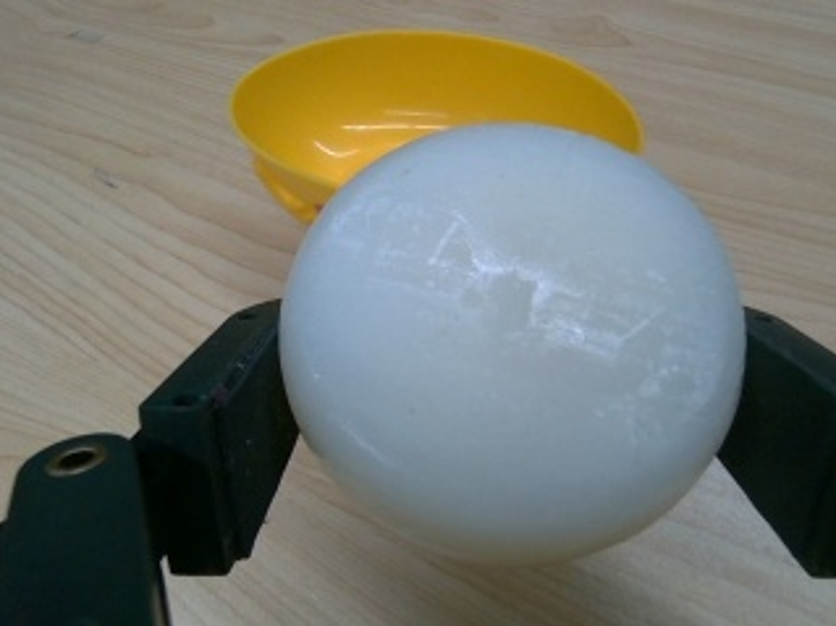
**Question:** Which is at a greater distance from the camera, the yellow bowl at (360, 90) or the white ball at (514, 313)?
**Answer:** Measured from the camera, the farther of the yellow bowl at (360, 90) and the white ball at (514, 313) is the yellow bowl.

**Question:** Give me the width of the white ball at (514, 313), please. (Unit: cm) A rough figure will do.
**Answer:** The span of the white ball at (514, 313) from edge to edge is 6 centimeters.

